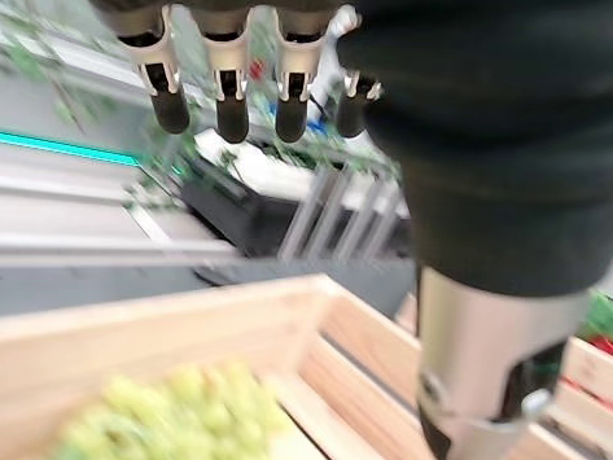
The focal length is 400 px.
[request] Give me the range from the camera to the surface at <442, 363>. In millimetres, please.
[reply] I'd say 85 mm.
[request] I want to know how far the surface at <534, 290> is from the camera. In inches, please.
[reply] It's roughly 3 in from the lens.
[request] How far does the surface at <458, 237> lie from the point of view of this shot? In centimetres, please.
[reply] 7 cm, roughly.
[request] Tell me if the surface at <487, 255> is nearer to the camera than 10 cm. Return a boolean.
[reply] true
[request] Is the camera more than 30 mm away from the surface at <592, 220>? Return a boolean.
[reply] true
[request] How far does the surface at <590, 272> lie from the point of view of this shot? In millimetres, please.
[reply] Somewhere near 69 mm.
